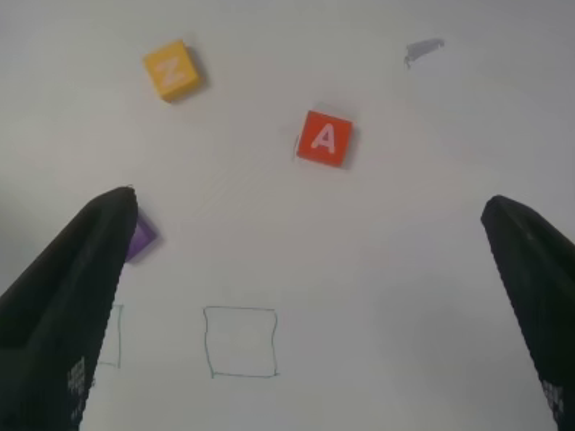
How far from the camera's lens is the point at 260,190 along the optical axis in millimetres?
325

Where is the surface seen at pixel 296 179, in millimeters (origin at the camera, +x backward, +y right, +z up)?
(-325, 6, 25)

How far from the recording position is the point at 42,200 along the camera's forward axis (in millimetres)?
331

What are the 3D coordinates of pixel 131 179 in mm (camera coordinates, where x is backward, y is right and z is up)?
(-329, -110, 25)

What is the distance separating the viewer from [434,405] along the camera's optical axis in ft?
1.045

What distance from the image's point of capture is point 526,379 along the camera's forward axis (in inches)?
12.48

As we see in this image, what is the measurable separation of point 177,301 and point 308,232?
103mm

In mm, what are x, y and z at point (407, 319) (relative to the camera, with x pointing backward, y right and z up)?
(-320, 81, -71)

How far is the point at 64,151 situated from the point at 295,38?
18.1 centimetres

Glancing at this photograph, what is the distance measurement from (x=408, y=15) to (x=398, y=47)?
2.3cm

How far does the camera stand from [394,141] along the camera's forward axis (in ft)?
1.060

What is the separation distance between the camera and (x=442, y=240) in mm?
321

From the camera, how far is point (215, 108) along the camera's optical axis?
0.327 m

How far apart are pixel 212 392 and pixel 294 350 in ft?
0.211

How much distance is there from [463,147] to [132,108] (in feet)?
0.752

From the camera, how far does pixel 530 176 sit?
319mm

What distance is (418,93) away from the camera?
32.3cm

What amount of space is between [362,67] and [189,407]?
0.864 feet
